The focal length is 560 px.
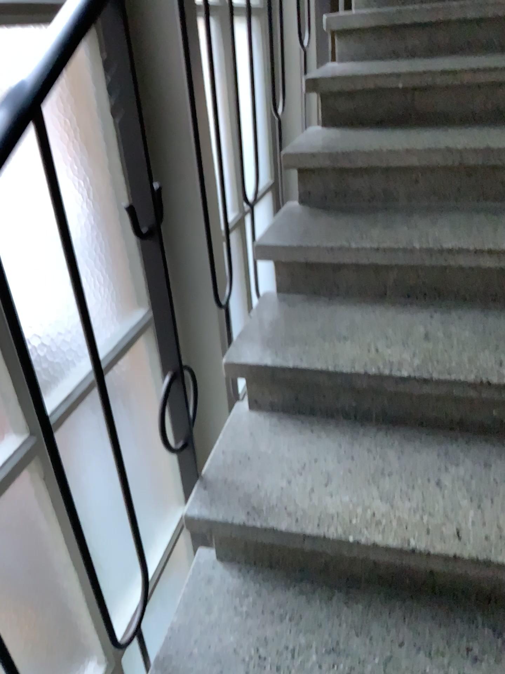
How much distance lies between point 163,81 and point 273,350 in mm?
820

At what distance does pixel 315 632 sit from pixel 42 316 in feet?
2.93

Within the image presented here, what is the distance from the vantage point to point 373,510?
1073 millimetres

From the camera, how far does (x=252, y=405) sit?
1370mm

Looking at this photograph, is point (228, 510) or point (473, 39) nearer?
point (228, 510)

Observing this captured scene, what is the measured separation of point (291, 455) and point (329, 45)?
1.58m

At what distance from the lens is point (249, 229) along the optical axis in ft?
8.85

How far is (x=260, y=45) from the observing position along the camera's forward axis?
9.39 feet

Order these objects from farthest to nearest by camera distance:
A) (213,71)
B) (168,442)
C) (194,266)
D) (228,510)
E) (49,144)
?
1. (213,71)
2. (194,266)
3. (49,144)
4. (168,442)
5. (228,510)

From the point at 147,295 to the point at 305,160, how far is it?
30.4 inches

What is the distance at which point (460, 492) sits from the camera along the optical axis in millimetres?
1091

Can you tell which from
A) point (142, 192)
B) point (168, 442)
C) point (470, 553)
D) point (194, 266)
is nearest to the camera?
point (142, 192)

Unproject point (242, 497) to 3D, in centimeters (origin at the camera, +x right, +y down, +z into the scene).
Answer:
(-2, 34, 113)

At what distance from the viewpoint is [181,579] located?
84.8 inches

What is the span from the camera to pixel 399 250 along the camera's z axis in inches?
56.3

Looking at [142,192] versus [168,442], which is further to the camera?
[168,442]

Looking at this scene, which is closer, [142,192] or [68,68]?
[142,192]

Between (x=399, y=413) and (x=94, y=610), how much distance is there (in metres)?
0.74

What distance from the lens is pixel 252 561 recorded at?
118 cm

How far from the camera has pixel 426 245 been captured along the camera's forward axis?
142cm

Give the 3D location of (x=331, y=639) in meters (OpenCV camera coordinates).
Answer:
(0.15, 0.56, 1.03)

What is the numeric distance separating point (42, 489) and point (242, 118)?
2134 mm

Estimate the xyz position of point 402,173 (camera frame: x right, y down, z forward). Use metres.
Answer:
(0.43, -0.44, 1.61)
